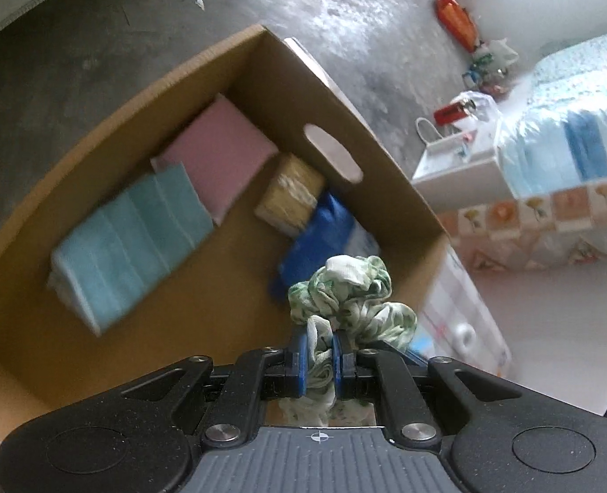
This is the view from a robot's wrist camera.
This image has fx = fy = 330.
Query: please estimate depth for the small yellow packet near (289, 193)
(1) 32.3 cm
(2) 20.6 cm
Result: 1
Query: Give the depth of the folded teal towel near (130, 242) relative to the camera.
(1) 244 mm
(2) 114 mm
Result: 1
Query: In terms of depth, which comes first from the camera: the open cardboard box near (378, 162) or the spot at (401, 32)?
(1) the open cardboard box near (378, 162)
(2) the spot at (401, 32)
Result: 1
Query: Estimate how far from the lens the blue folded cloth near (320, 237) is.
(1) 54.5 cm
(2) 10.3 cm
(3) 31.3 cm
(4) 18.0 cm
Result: 3
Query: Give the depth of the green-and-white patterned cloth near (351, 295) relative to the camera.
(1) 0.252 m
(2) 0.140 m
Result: 2
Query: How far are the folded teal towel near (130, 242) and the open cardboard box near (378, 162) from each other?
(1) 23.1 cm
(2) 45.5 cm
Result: 1
